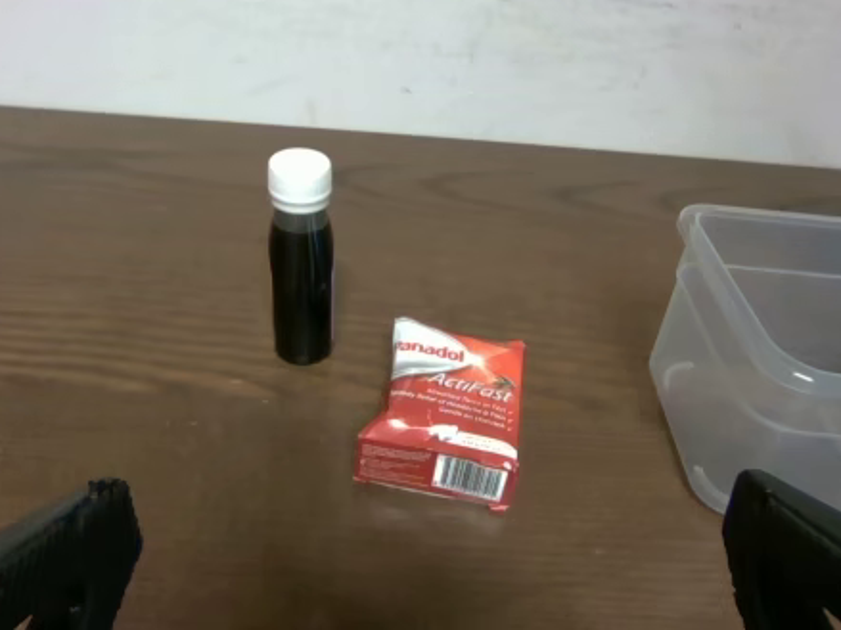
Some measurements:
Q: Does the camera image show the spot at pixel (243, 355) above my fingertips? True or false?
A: True.
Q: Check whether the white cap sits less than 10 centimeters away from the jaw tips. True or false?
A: False.
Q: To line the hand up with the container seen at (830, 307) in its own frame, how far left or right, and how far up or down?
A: Right 23.6 centimeters / down 9.2 centimeters.
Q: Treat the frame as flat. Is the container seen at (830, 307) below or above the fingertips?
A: Above.
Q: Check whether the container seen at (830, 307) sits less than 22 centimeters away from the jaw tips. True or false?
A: False.
